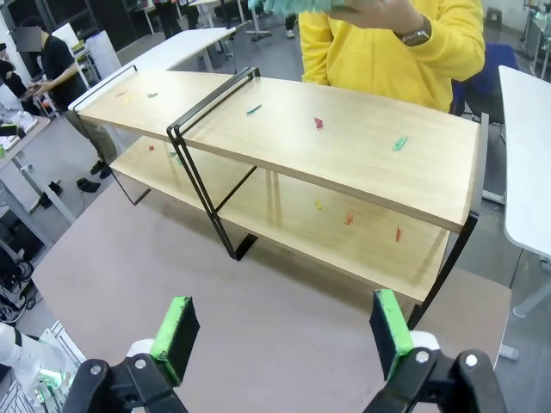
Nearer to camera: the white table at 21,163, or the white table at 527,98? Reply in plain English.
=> The white table at 527,98 is closer to the camera.
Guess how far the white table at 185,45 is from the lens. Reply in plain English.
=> Its depth is about 1801 millimetres.
